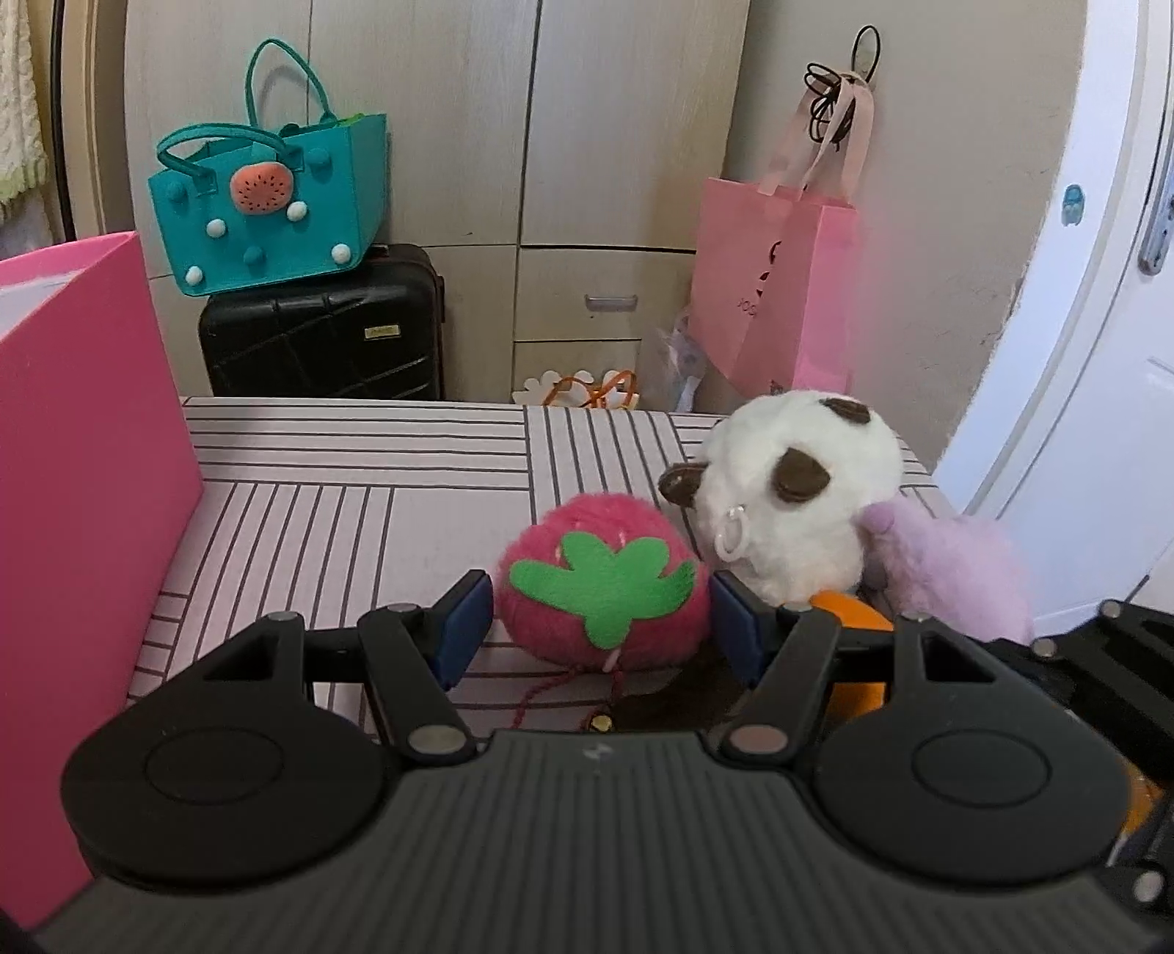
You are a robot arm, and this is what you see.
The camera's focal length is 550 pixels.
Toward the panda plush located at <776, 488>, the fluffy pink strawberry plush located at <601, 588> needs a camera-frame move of 5.1 cm right, 2.3 cm up and 2.0 cm forward.
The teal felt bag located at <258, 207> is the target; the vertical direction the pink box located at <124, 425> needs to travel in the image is up.
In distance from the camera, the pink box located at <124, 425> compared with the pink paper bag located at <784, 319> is closer.
